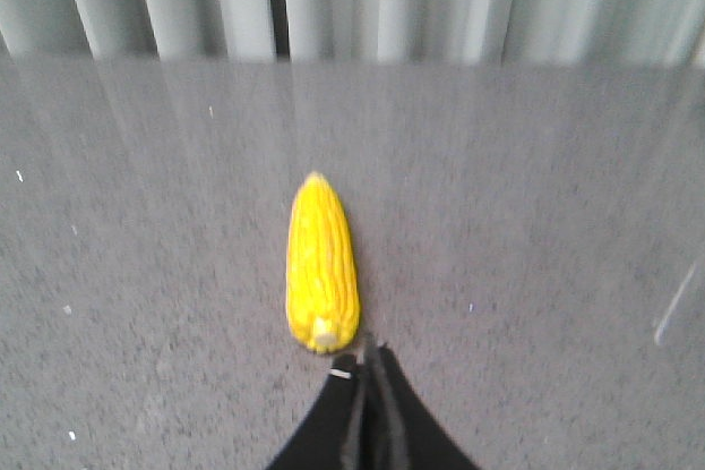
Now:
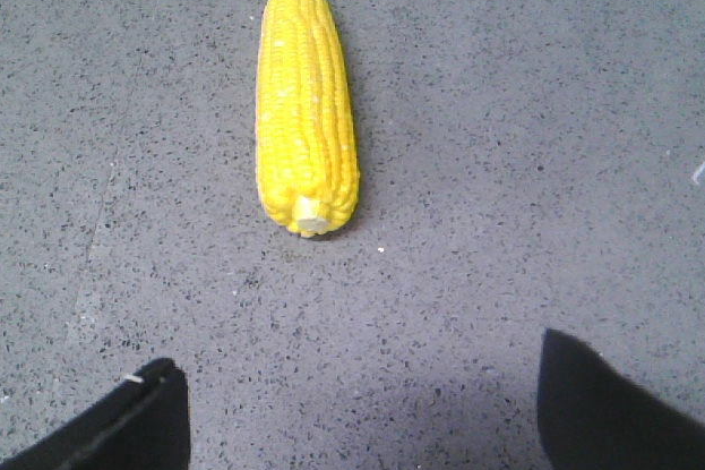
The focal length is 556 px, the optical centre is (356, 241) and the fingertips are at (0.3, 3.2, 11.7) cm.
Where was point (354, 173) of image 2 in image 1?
[356, 305]
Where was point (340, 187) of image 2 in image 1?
[346, 313]
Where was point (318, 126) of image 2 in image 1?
[331, 274]
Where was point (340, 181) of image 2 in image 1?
[346, 309]
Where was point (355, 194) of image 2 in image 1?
[357, 320]
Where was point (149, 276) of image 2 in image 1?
[201, 383]
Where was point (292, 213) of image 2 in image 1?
[311, 331]
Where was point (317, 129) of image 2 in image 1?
[330, 276]
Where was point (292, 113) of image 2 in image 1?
[313, 265]
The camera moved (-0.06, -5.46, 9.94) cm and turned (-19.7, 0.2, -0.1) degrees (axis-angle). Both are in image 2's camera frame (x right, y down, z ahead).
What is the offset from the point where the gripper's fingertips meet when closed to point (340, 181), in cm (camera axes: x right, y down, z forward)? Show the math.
Match in image 1: (346, 309)
Lens distortion: small
Corrected for the turn = (346, 309) rotated by (19.7, -0.2, 0.1) degrees = (344, 115)
Disparity in y = 115 - 181 = -66 px
Pixels from centre = 115 - 241 = -126 px
Depth = (focal length × move down - pixels from centre × move ahead) / disparity = (556 × (-5.46) - (-126) × 9.94) / (-66) = (-3035.76 - (-1252.44)) / (-66) = -1783.32 / (-66) = 27.0 cm
Right of the camera = (x - centre x) × depth / focal length = (340 - 356) × 27.0 / 556 = -0.8 cm
Down from the camera = (y - centre y) × depth / focal length = (181 - 241) × 27.0 / 556 = -2.9 cm
From the fingertips = (right, down, depth) - fingertips = (-0.8, -2.9, 27.0) - (0.3, 3.2, 11.7) = (-1.1, -6.1, 15.3) cm
Is that point where the fingertips would close? no
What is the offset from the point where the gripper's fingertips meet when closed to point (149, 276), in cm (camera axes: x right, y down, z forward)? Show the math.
Match in image 1: (201, 383)
Lens distortion: small
Corrected for the turn = (201, 383) rotated by (19.7, -0.2, 0.1) degrees = (203, 188)
Disparity in y = 188 - 276 = -88 px
Pixels from centre = 188 - 241 = -53 px
Depth = (focal length × move down - pixels from centre × move ahead) / disparity = (556 × (-5.46) - (-53) × 9.94) / (-88) = (-3035.76 - (-526.82)) / (-88) = -2508.94 / (-88) = 28.5 cm
Right of the camera = (x - centre x) × depth / focal length = (149 - 356) × 28.5 / 556 = -10.6 cm
Down from the camera = (y - centre y) × depth / focal length = (276 - 241) × 28.5 / 556 = 1.8 cm
From the fingertips = (right, down, depth) - fingertips = (-10.6, 1.8, 28.5) - (0.3, 3.2, 11.7) = (-10.9, -1.4, 16.8) cm
Is that point where the fingertips would close? no
